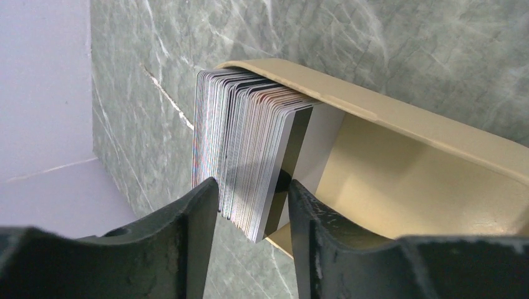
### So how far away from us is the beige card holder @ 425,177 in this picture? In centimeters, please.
13.6

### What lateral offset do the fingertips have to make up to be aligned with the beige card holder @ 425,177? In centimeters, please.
right by 8.8

